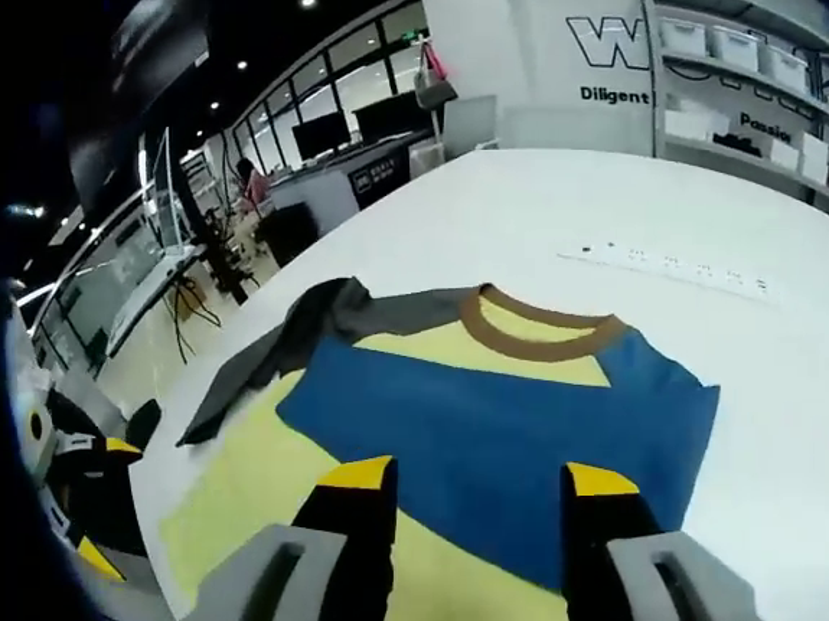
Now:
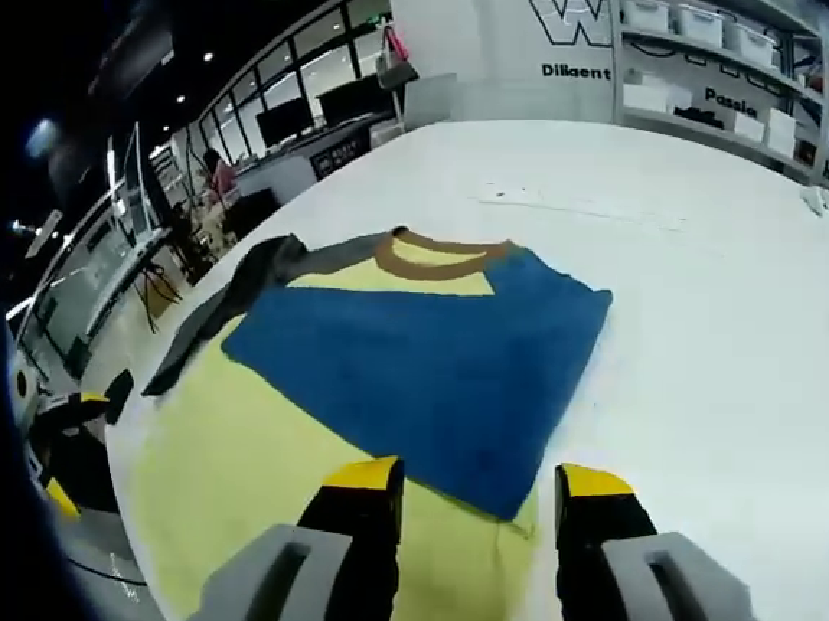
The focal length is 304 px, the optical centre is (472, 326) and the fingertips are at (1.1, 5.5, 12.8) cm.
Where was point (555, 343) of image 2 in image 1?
[672, 451]
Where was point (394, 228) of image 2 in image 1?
[478, 284]
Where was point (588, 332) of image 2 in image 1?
[701, 437]
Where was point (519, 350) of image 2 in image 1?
[637, 458]
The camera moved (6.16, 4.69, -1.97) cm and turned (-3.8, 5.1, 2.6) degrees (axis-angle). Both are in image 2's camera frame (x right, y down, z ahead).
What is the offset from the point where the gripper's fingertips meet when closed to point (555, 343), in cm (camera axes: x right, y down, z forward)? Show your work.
In image 1: (672, 451)
Lens distortion: too large to triangulate
Depth ~ 18.1 cm
Right of the camera ~ 5.1 cm
Down from the camera ~ 1.1 cm
Offset = (right, down, depth) - fingertips = (5.1, 1.1, 18.1) - (1.1, 5.5, 12.8) = (4.0, -4.4, 5.3) cm
If I closed now, would that point be between the fingertips? no
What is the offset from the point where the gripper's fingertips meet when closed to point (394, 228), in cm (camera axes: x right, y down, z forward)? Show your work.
In image 1: (478, 284)
Lens distortion: too large to triangulate
Depth ~ 31.2 cm
Right of the camera ~ -8.6 cm
Down from the camera ~ -10.7 cm
Offset = (right, down, depth) - fingertips = (-8.6, -10.7, 31.2) - (1.1, 5.5, 12.8) = (-9.7, -16.2, 18.4) cm
If I closed now, would that point be between the fingertips? no
